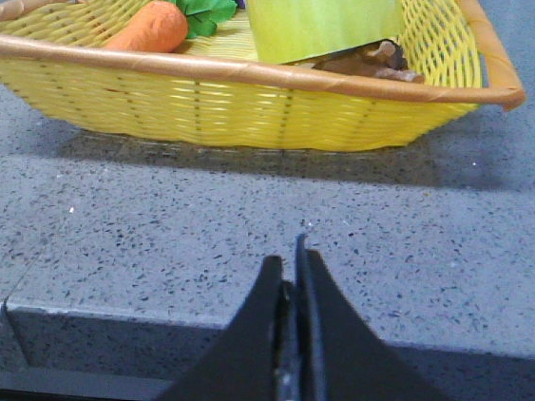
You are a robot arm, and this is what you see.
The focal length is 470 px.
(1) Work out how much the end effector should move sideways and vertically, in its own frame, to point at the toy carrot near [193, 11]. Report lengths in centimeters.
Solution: You'd move 8.6 cm left and 4.9 cm up.
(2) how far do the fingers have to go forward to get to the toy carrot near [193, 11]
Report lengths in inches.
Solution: Approximately 13.4 in.
